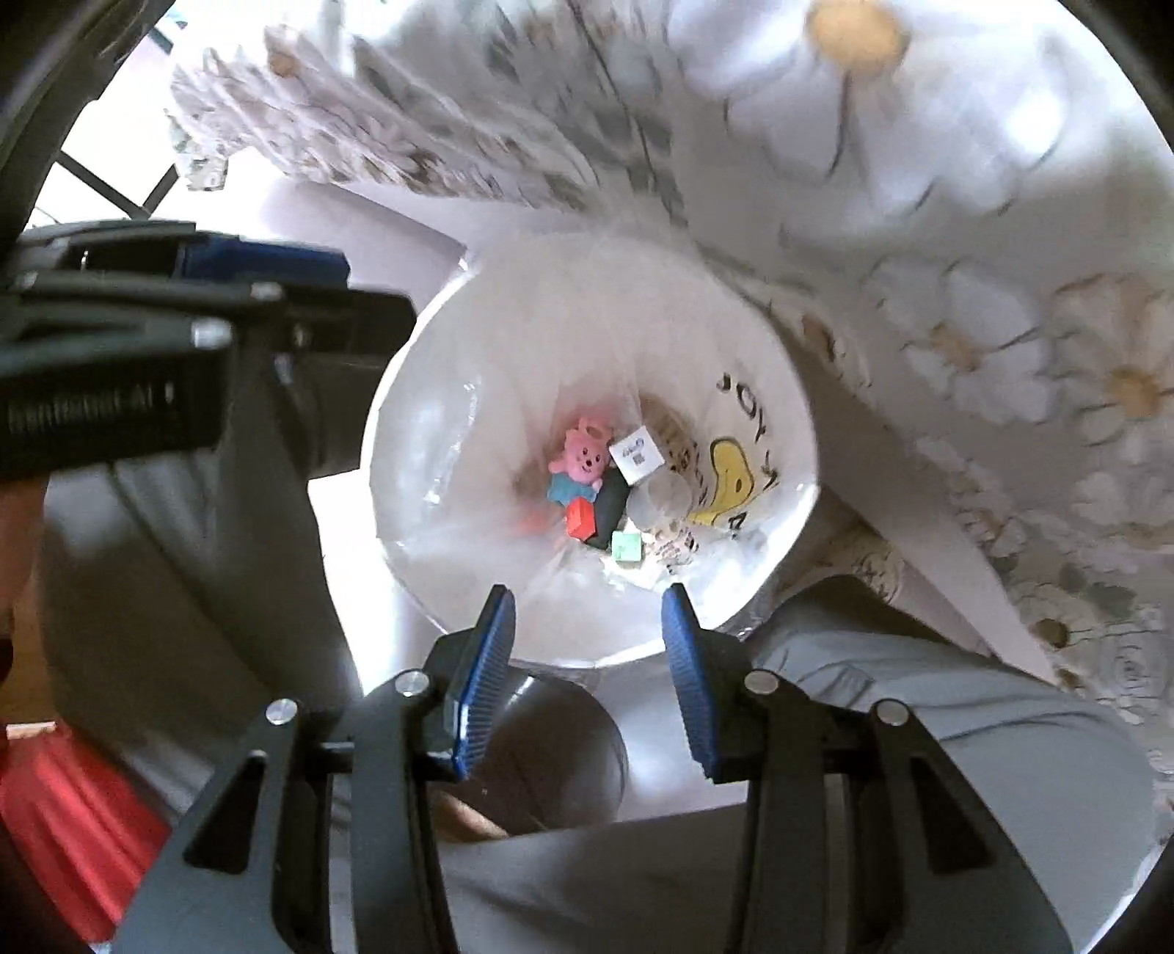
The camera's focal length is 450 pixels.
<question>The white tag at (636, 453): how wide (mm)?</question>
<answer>44mm</answer>
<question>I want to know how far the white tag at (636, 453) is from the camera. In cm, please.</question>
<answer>43.9cm</answer>
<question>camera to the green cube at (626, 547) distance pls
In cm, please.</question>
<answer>44.9cm</answer>
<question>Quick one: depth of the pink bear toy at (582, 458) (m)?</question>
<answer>0.472m</answer>
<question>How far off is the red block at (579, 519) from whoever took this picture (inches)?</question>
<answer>17.9in</answer>
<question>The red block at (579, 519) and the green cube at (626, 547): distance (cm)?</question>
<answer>5.6cm</answer>
